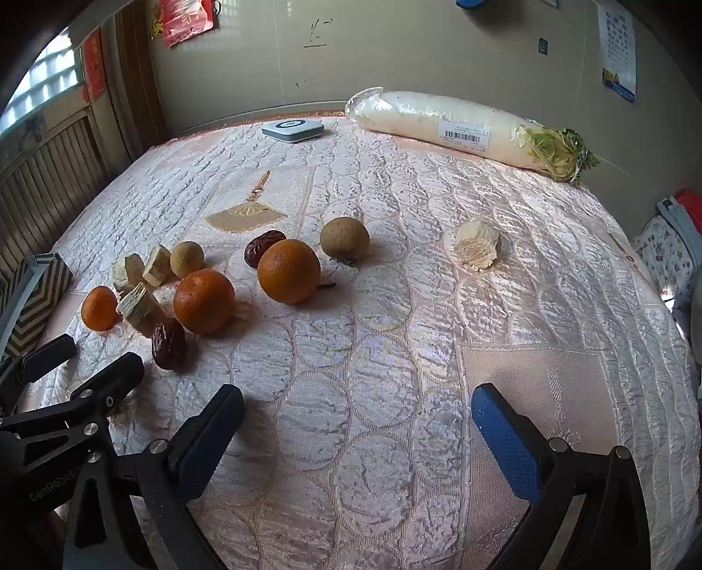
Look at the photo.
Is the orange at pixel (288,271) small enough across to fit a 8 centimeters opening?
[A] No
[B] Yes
[B]
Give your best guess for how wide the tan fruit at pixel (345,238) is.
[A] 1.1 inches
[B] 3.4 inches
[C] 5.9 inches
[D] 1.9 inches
[A]
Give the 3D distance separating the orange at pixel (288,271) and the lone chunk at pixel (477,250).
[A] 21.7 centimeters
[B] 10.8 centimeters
[B]
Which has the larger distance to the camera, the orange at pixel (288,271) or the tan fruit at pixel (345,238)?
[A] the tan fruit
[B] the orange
[A]
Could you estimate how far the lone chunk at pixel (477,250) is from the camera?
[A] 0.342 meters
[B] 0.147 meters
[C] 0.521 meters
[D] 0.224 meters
[B]
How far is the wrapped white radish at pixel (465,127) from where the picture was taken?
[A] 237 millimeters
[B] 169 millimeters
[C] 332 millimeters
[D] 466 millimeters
[A]
